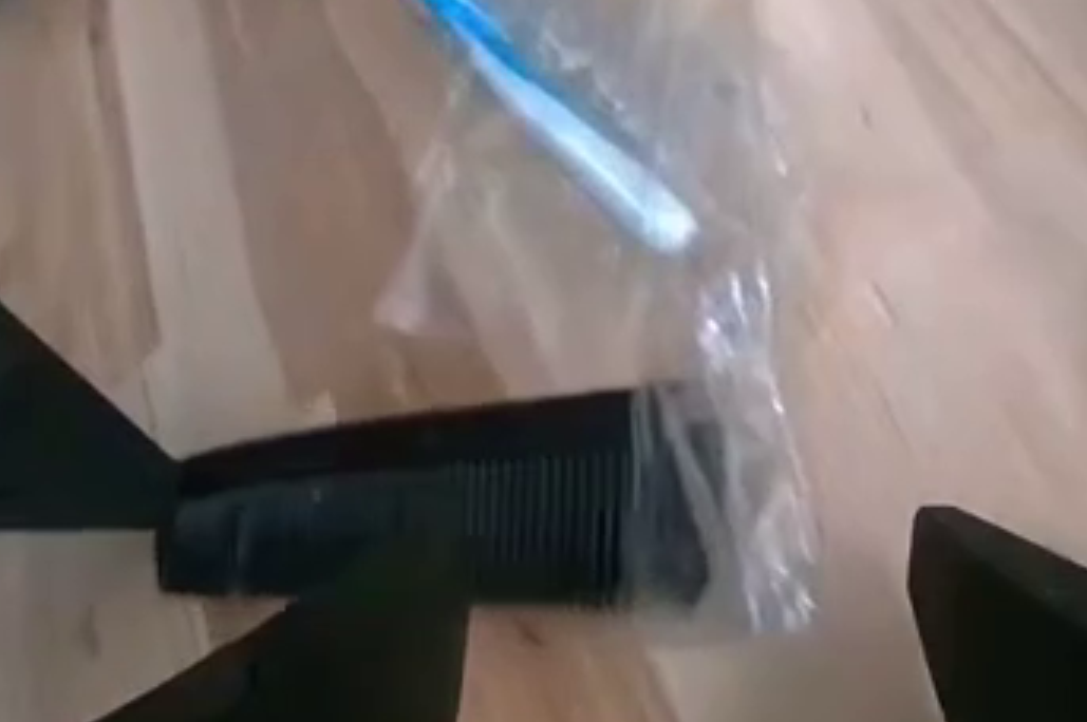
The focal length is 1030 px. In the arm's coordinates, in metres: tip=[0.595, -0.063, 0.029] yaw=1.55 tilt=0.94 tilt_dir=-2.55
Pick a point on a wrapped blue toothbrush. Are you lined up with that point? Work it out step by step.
Wrapped blue toothbrush: pixel (480, 36)
Where the gripper would land if lowered straight down: (797, 569)
Offset right in the image ≈ -0.051 m
Offset up in the image ≈ 0.098 m
Image right, in the arm's axes = (cos(yaw), sin(yaw)) = (cos(1.55), sin(1.55)) = (0.021, 1.000)
Image up, in the arm's axes = (-sin(yaw), cos(yaw)) = (-1.000, 0.021)
Move = offset right * image right + offset up * image up = -0.051 * (0.021, 1.000) + 0.098 * (-1.000, 0.021) = (-0.099, -0.049) m
Target = tip + move = (0.595, -0.063) + (-0.099, -0.049) = (0.496, -0.112) m
Distance to move = sqrt((-0.099)^2 + (-0.049)^2) = 0.110 m
Lined up (within 0.02 m)? 0.110 >= 0.02, so no
